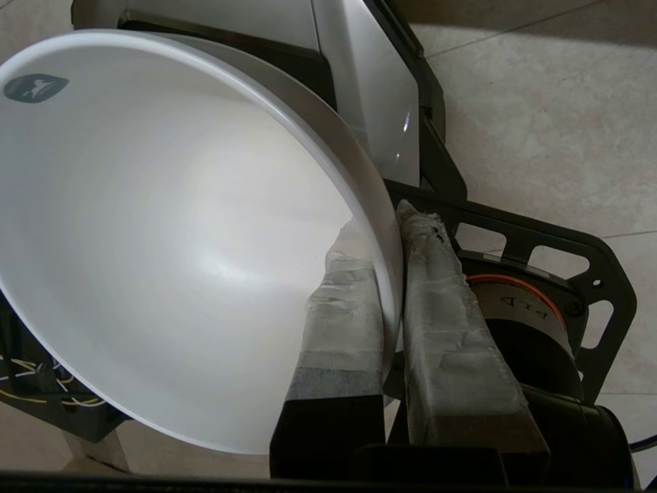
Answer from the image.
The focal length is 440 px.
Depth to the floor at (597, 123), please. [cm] 58.3 centimetres.
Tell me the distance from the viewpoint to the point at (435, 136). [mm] 472 millimetres.
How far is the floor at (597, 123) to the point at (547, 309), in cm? 47.2 centimetres.
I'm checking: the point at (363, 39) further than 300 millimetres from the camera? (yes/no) Yes.
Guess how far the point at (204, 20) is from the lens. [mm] 481 millimetres.
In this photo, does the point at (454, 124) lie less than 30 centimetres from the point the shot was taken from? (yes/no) No.
